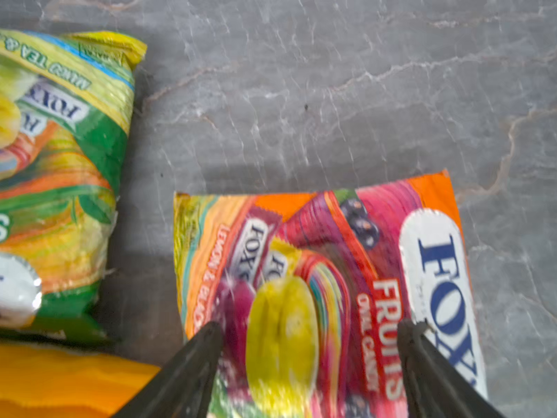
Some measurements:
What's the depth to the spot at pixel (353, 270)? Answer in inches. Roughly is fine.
Looks like 4 inches.

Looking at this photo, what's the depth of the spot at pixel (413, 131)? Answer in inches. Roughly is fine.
It's roughly 5 inches from the lens.

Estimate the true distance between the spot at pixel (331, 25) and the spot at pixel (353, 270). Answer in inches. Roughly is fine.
The distance is about 6 inches.

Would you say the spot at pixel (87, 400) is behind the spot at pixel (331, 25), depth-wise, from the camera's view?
No

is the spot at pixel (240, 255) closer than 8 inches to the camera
Yes

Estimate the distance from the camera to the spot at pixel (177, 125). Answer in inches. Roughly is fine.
Maybe 6 inches.

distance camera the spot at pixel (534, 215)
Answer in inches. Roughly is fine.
I'd say 5 inches.

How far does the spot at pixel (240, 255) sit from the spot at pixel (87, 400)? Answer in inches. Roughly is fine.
Looks like 3 inches.

